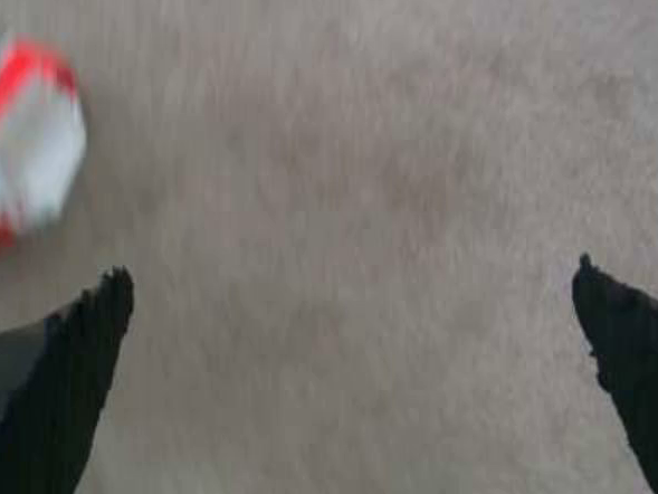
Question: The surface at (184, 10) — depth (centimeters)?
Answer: 56

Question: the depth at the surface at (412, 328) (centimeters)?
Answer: 46

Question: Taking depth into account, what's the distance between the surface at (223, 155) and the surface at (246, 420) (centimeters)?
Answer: 19

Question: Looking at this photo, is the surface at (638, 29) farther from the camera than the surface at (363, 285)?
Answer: Yes

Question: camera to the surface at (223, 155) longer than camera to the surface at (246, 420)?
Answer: Yes

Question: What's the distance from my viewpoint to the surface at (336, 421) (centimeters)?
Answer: 43

